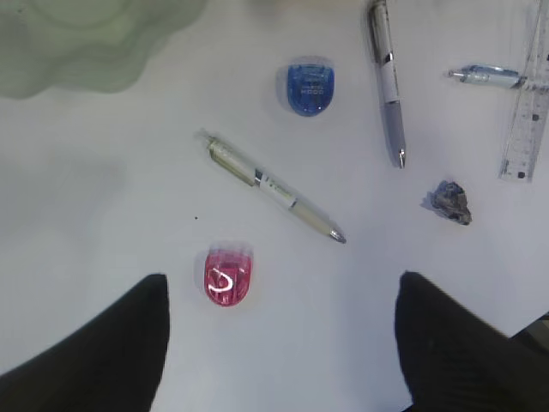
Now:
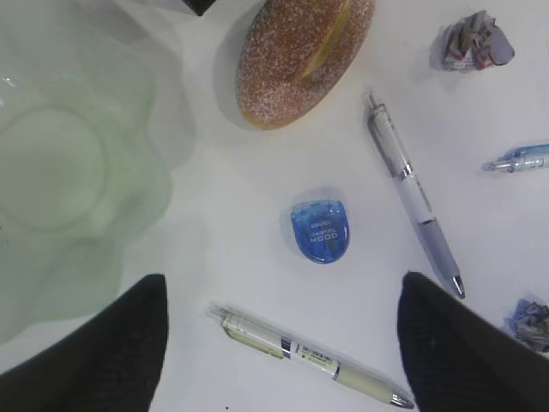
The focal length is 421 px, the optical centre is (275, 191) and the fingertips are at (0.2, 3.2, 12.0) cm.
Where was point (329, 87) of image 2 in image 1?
out of view
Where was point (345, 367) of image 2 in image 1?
[300, 203]
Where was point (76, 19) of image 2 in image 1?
out of view
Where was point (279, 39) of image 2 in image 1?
out of view
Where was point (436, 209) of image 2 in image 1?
[401, 95]
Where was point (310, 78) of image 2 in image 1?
out of view
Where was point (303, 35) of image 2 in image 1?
out of view
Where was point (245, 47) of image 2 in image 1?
out of view
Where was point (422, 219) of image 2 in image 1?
[389, 99]
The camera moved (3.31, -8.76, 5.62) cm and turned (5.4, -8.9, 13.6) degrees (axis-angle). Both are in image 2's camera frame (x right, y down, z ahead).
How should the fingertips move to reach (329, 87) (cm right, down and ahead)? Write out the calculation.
Match in image 1: out of view, so can't triangulate
Depth by eye ~ 26.1 cm
Right of the camera = (x - centre x) * depth / focal length = (329 - 275) * 26.1 / 421 = 3.3 cm
Down from the camera = (y - centre y) * depth / focal length = (87 - 191) * 26.1 / 421 = -6.4 cm
From the fingertips = (right, down, depth) - fingertips = (3.3, -6.4, 26.1) - (0.2, 3.2, 12.0) = (3.1, -9.6, 14.1) cm
If I closed now, would that point be between the fingertips? no
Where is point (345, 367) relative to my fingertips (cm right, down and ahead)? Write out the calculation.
Match in image 1: (300, 203)
Lens distortion: small
Without the rotation = (300, 203) rotated by (-5.4, 8.9, -13.6) degrees = (374, 229)
Shift in y = 229 - 367 = -138 px
Pixels from centre = 229 - 191 = 38 px
Depth = (focal length * move down - pixels from centre * move ahead) / shift = (421 * (-8.76) - 38 * 5.62) / (-138) = (-3687.96 - 213.56) / (-138) = -3901.52 / (-138) = 28.3 cm
Right of the camera = (x - centre x) * depth / focal length = (345 - 275) * 28.3 / 421 = 4.7 cm
Down from the camera = (y - centre y) * depth / focal length = (367 - 191) * 28.3 / 421 = 11.8 cm
From the fingertips = (right, down, depth) - fingertips = (4.7, 11.8, 28.3) - (0.2, 3.2, 12.0) = (4.5, 8.6, 16.3) cm
If I closed now, would that point be between the fingertips? no
